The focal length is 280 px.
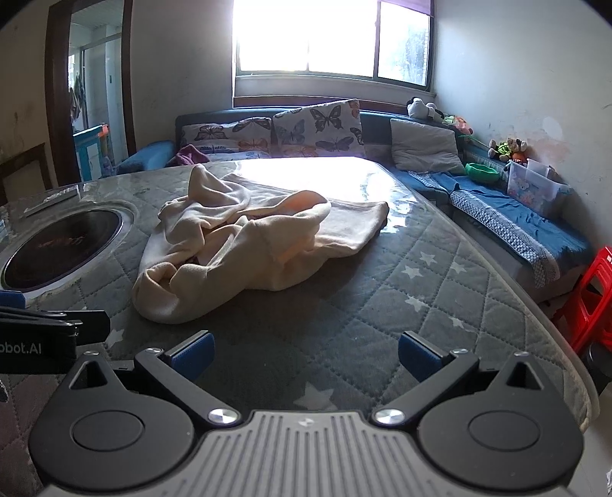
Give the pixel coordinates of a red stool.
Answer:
(589, 298)

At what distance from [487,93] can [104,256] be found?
8.793 feet

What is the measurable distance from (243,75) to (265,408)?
2.71 metres

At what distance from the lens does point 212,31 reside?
135.5cm

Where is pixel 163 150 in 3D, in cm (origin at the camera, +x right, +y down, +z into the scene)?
(-83.0, -66.0, 139.3)

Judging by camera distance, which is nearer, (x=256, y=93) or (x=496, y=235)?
(x=496, y=235)

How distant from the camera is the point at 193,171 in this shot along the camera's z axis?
1.118ft

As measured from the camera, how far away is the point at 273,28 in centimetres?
190.5

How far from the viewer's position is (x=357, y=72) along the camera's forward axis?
90.39 inches

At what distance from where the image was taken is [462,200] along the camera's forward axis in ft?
4.64

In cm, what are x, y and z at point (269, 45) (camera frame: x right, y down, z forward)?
(-34.3, -200.7, 201.3)

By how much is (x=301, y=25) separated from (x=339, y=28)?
0.37 m

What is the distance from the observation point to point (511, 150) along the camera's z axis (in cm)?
157.7

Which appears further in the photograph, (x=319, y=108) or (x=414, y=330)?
(x=319, y=108)

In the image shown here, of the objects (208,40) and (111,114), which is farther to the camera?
(111,114)

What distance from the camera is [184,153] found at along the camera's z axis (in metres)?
1.44

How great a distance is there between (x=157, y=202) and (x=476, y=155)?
228.0 centimetres

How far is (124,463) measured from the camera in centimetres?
3.6
